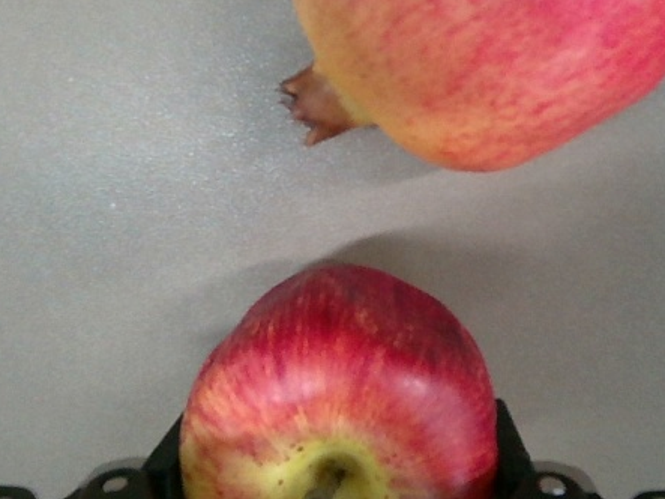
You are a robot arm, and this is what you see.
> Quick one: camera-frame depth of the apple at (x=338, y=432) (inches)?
4.3 inches
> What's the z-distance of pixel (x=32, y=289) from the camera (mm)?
183 millimeters
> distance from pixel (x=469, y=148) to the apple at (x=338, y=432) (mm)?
57 millimeters
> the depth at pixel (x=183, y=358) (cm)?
18.2 centimeters
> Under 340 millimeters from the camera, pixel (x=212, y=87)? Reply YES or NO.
YES
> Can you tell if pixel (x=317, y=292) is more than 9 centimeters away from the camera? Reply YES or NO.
YES
